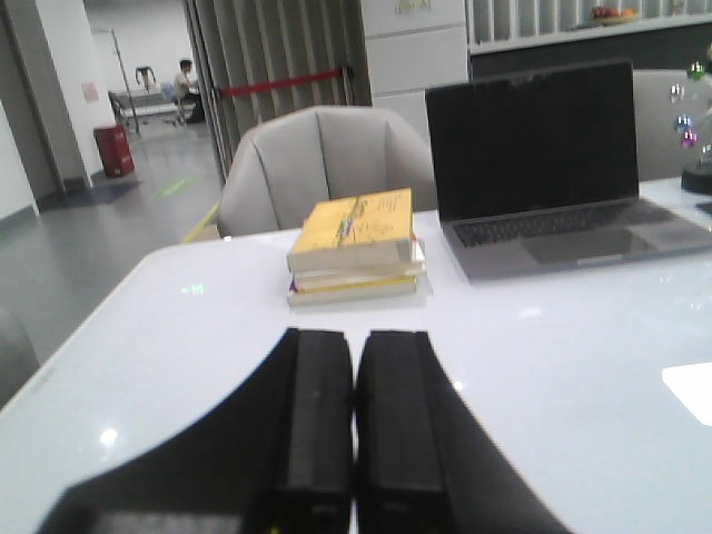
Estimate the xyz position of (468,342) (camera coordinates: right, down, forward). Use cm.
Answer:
(10.7, 9.5, 52.1)

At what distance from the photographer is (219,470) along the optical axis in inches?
2.71

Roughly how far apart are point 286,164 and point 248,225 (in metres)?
0.168

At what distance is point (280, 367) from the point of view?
0.098 meters

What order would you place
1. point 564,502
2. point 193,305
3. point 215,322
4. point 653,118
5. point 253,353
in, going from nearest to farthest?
point 564,502
point 253,353
point 215,322
point 193,305
point 653,118

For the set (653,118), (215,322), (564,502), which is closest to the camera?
(564,502)

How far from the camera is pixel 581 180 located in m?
0.819

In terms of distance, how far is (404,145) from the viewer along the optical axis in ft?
3.775

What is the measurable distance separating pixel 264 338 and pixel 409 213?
0.250m

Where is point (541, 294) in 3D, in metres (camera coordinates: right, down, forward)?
(0.199, 0.056, 0.592)

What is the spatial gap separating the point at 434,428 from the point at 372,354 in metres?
0.023

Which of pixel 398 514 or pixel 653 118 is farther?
pixel 653 118

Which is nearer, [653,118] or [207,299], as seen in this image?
[207,299]

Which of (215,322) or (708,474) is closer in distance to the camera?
(708,474)

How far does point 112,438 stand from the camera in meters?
0.455

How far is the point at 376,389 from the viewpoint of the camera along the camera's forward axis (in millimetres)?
91

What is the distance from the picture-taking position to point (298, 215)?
118.3cm

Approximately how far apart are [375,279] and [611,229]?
1.053ft

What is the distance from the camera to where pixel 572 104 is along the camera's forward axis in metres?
0.800

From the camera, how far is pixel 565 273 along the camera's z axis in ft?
2.065

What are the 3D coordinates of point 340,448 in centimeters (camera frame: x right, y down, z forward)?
(-0.2, 3.0, 8.0)

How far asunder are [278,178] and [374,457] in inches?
43.95
